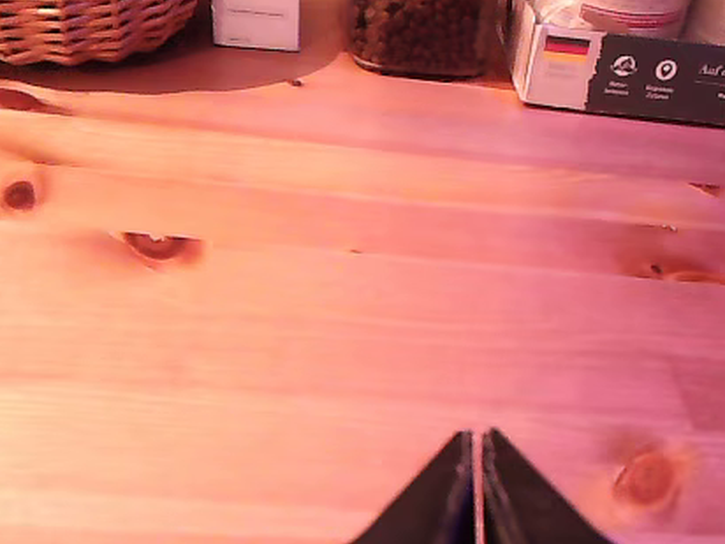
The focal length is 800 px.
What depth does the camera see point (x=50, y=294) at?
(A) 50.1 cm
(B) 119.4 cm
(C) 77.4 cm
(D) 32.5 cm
(D) 32.5 cm

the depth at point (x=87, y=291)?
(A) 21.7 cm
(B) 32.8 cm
(B) 32.8 cm

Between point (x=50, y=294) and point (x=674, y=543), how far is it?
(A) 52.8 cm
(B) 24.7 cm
(B) 24.7 cm

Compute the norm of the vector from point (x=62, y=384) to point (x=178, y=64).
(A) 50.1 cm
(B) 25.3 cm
(B) 25.3 cm

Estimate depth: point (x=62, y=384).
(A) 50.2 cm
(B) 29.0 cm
(B) 29.0 cm

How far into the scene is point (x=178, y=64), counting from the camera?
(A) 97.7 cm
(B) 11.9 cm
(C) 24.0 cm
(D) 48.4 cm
(D) 48.4 cm

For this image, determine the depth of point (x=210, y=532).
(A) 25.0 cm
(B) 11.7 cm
(A) 25.0 cm

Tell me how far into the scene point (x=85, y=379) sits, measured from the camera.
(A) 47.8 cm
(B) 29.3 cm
(B) 29.3 cm

